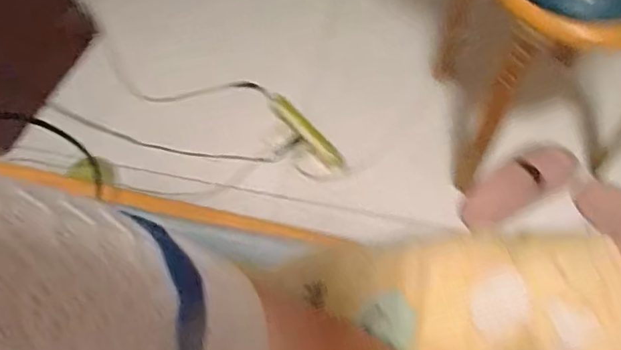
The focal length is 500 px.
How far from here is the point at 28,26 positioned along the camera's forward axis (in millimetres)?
1111

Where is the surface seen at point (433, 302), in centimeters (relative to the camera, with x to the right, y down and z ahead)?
(10.3, 10.7, 40.5)

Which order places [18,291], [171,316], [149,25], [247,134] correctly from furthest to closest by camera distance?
[149,25] → [247,134] → [171,316] → [18,291]

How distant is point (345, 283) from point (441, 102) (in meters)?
0.721

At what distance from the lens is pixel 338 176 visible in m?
1.020

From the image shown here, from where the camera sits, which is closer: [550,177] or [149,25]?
[550,177]

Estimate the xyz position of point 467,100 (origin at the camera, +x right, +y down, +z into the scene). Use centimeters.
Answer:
(32.7, -15.5, 101.8)

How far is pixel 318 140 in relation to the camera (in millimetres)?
1039

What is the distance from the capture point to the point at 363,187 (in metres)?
1.005

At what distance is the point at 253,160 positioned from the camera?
1063 millimetres

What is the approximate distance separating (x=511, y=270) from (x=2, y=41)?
1122 mm

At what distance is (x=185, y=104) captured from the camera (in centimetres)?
116.2

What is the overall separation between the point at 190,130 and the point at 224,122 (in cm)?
7.6

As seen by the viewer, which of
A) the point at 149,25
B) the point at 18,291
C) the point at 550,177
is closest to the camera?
the point at 18,291

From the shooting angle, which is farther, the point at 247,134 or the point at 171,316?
the point at 247,134

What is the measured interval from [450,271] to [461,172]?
0.609 meters

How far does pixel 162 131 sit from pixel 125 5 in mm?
418

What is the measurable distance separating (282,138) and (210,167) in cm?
16.2

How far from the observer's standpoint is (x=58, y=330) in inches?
6.16

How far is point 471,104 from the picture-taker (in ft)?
3.311

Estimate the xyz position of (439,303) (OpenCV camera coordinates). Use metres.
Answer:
(0.108, 0.108, 0.406)

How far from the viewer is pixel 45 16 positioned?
1.104 metres

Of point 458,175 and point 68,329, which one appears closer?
point 68,329
